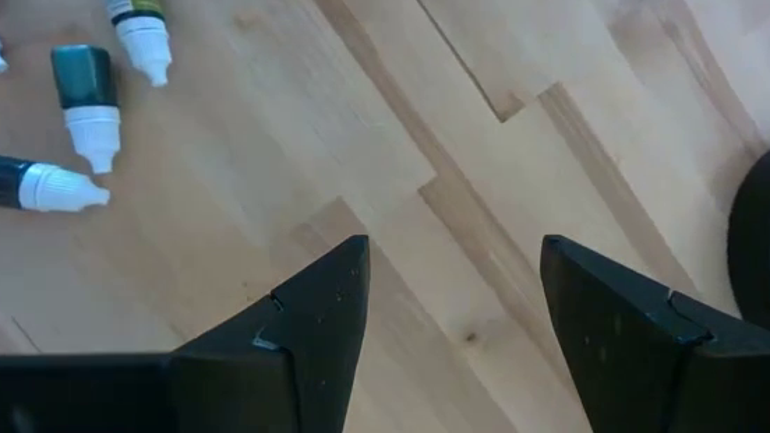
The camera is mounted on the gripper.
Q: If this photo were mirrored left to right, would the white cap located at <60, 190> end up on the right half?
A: Yes.
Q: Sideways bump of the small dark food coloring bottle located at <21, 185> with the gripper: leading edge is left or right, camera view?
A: Left.
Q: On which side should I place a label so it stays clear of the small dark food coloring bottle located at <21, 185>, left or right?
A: Right.
